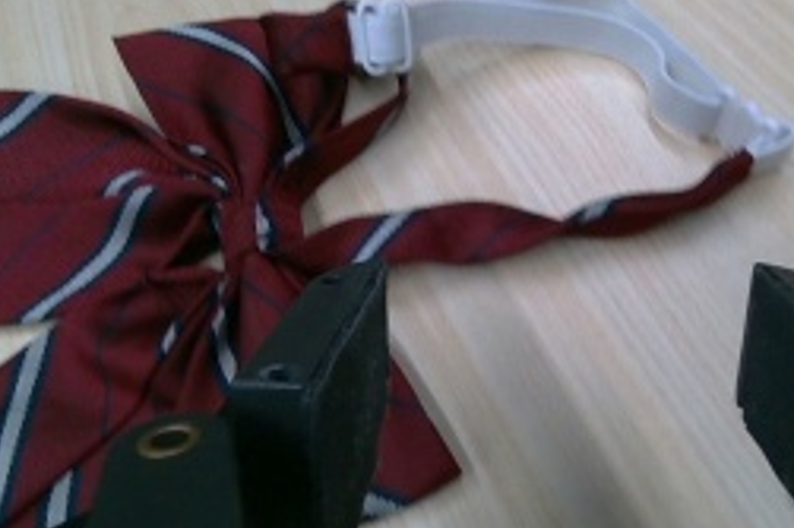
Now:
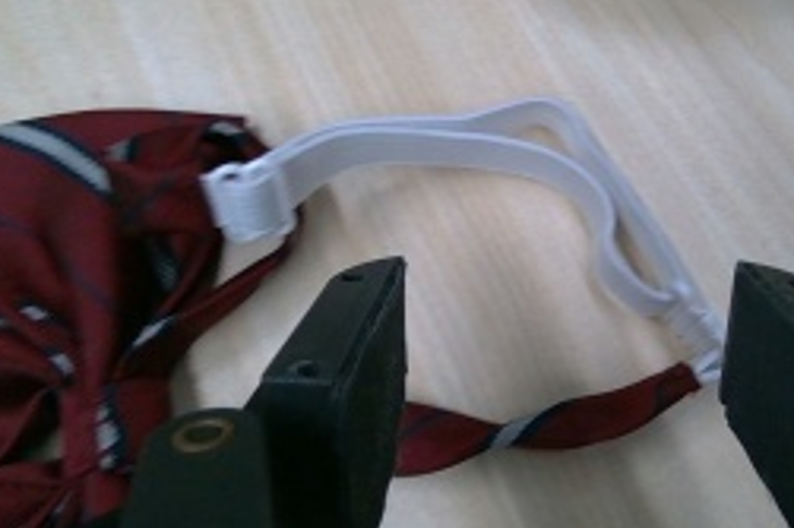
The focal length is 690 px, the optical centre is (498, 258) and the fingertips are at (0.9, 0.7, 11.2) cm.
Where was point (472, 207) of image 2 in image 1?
[545, 75]
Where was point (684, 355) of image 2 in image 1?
[737, 146]
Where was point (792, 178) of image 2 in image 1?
out of view
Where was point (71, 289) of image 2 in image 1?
[226, 132]
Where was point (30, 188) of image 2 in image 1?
[193, 67]
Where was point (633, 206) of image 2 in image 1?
[679, 51]
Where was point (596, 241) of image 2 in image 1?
[651, 84]
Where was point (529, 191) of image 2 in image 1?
[591, 61]
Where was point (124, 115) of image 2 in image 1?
[265, 18]
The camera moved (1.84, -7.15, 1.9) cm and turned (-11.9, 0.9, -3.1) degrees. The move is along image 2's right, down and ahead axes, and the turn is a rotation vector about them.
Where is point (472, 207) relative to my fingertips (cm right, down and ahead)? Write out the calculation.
Same point in image 1: (545, 75)
Lens distortion: small
With the camera's turn undone = (545, 75) rotated by (11.9, -0.9, 3.1) degrees = (552, -87)
Parallax in y = -87 − 207 = -294 px
Pixels from centre = -87 − 258 = -345 px
Depth = (focal length × move down − pixels from centre × move ahead) / parallax = (690 × (-7.15) − (-345) × 1.9) / (-294) = (-4933.5 − (-655.5)) / (-294) = -4278 / (-294) = 14.6 cm
Right of the camera = (x − centre x) × depth / focal length = (472 − 498) × 14.6 / 690 = -0.6 cm
Down from the camera = (y − centre y) × depth / focal length = (207 − 258) × 14.6 / 690 = -1.1 cm
Offset = (right, down, depth) − fingertips = (-0.6, -1.1, 14.6) − (0.9, 0.7, 11.2) = (-1.5, -1.8, 3.4) cm
Between the fingers? no
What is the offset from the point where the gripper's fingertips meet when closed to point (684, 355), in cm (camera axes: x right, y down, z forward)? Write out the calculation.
Same point in image 1: (737, 146)
Lens distortion: small
With the camera's turn undone = (737, 146) rotated by (11.9, -0.9, 3.1) degrees = (748, 7)
Parallax in y = 7 − 355 = -348 px
Pixels from centre = 7 − 258 = -251 px
Depth = (focal length × move down − pixels from centre × move ahead) / parallax = (690 × (-7.15) − (-251) × 1.9) / (-348) = (-4933.5 − (-476.9)) / (-348) = -4456.6 / (-348) = 12.8 cm
Right of the camera = (x − centre x) × depth / focal length = (684 − 498) × 12.8 / 690 = 3.5 cm
Down from the camera = (y − centre y) × depth / focal length = (355 − 258) × 12.8 / 690 = 1.8 cm
Offset = (right, down, depth) − fingertips = (3.5, 1.8, 12.8) − (0.9, 0.7, 11.2) = (2.6, 1.1, 1.6) cm
Between the fingers? maybe
